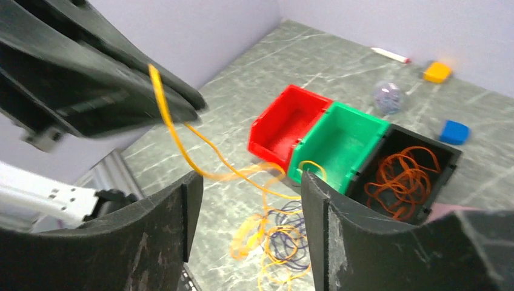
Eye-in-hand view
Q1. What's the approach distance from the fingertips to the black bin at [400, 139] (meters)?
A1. 0.234

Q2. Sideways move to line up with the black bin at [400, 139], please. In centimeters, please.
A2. right 25.8

